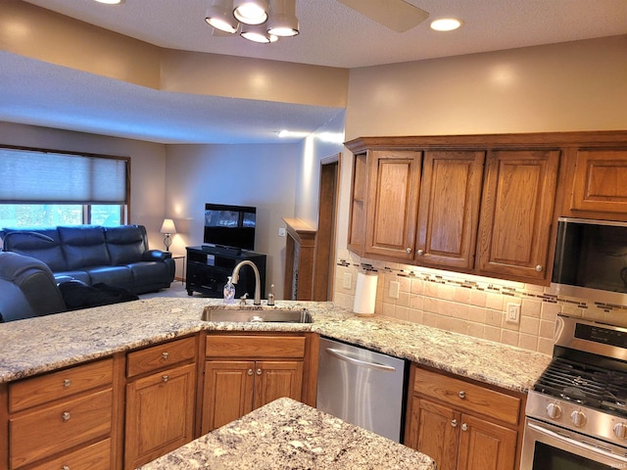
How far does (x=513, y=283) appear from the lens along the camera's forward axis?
8.09ft

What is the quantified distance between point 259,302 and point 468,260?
138cm

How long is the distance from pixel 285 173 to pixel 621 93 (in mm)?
4438

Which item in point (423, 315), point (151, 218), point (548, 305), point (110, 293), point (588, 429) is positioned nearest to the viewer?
point (588, 429)

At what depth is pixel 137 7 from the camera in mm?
2127

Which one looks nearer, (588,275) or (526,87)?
(588,275)

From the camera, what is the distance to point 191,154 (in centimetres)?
728

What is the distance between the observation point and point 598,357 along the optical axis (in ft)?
7.23

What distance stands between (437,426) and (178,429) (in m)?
1.43

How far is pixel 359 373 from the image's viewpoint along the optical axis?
7.98 ft

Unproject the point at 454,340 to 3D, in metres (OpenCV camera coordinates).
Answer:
(0.84, 0.63, 2.54)

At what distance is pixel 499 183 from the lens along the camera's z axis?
228cm

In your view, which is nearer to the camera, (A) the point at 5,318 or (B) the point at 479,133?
(B) the point at 479,133

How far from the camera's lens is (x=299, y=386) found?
8.54 feet

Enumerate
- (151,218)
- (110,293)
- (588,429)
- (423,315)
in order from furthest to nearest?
(151,218), (110,293), (423,315), (588,429)

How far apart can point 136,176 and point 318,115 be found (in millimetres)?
4747

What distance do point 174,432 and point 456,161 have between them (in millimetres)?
2206

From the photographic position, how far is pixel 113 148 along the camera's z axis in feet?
22.2

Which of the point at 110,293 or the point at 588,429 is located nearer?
the point at 588,429

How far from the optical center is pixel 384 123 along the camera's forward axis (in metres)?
2.91

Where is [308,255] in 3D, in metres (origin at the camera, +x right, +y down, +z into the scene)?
(-0.05, 0.19, 4.11)

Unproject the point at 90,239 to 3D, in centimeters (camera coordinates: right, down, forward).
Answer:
(-324, 6, 620)

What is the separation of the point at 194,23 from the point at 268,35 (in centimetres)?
105
